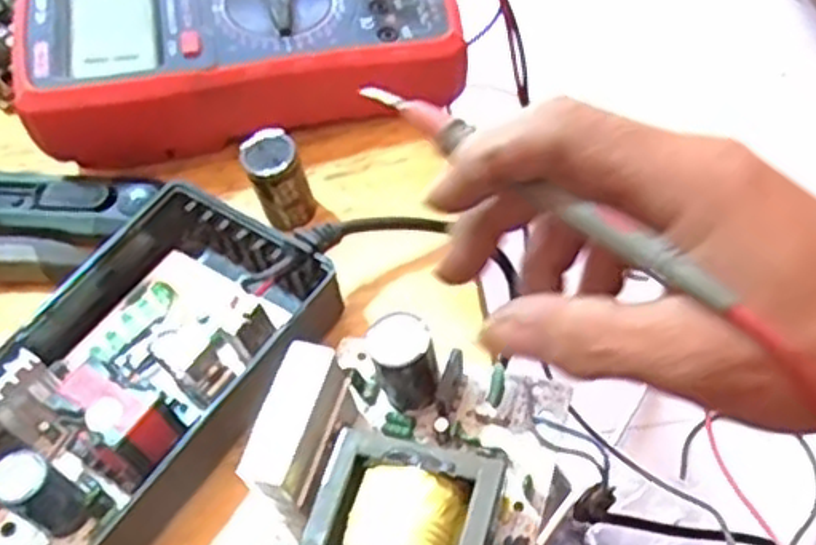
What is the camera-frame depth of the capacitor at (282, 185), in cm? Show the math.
Edges: (257, 131), (303, 226)
Physical size across the line of sight: about 4.3 cm
Apparent size = sqrt((303 - 257)^2 + (226 - 131)^2) = 106 px
Focal length: about 900 px
Distance = focal length * physical size / apparent size = 900 * 4.3 / 106 = 36.5 cm
